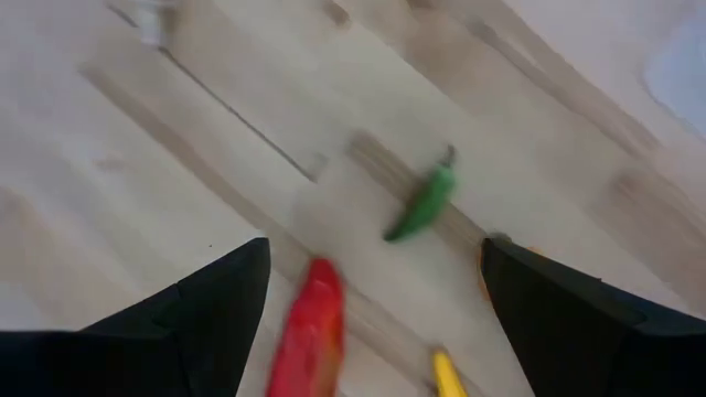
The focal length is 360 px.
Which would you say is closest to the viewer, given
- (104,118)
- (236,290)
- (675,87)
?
(236,290)

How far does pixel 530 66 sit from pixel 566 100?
0.028m

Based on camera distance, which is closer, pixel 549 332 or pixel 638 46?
pixel 549 332

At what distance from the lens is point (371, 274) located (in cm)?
21.1

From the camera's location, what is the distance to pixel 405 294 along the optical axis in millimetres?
210

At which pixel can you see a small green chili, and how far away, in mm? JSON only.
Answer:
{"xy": [425, 201], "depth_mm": 197}

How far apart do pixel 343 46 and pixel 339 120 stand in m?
0.042

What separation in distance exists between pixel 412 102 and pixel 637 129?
0.124 m

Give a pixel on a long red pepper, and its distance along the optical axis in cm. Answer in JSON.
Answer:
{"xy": [309, 338], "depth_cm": 19.0}

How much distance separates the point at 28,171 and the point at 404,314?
253mm

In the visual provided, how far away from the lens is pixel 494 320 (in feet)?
0.677

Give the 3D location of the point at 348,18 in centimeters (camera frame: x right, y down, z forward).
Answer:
(-0.2, -10.2, 20.3)

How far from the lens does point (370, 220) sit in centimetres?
20.9

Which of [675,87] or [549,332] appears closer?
[549,332]

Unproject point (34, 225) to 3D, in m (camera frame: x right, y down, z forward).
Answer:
(-0.204, 0.018, 0.228)

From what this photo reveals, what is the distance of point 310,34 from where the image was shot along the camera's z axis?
0.206 metres

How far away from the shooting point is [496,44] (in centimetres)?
19.8

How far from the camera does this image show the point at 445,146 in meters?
0.203

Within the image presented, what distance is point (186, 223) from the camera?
0.719 ft
